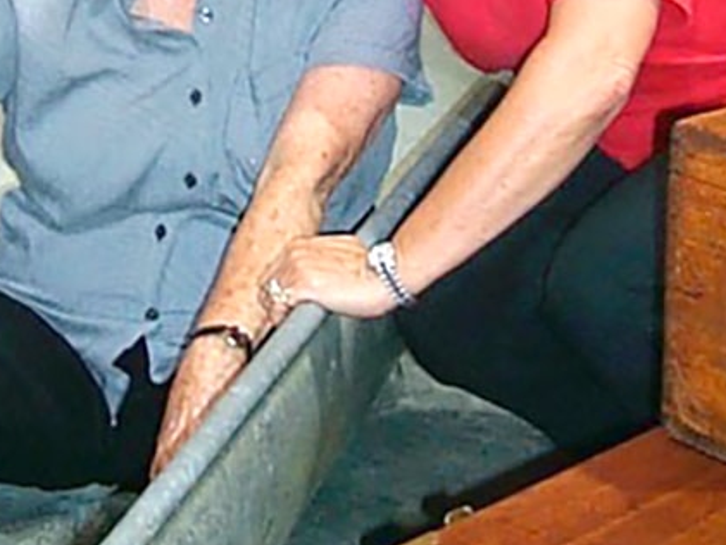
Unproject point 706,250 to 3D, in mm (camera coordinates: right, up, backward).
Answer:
(236, 15, -1802)

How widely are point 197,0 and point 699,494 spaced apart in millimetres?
766

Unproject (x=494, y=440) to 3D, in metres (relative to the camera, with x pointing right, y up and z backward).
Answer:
(0.15, -0.19, -2.94)

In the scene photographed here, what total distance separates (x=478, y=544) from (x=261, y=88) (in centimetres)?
72

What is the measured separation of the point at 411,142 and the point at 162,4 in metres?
0.65

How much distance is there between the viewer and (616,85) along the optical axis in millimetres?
2121

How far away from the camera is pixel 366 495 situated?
281 cm

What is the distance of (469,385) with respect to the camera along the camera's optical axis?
261cm

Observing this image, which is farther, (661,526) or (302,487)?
(302,487)

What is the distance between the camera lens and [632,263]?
7.47 feet

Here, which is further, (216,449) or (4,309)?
(4,309)

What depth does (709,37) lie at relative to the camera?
7.48ft

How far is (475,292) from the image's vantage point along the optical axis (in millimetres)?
2505

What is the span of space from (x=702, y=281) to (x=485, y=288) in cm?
70

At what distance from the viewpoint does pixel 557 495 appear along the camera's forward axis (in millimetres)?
1804

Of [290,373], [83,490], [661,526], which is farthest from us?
[83,490]

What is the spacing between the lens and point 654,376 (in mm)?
2315

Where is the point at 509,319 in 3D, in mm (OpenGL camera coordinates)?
(140, -45, -2504)

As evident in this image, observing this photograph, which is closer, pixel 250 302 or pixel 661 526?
pixel 661 526

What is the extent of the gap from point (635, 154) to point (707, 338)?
623mm

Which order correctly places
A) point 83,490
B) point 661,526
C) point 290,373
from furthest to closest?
point 83,490, point 290,373, point 661,526

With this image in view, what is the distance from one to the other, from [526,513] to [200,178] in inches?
26.9

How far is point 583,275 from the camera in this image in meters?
2.29
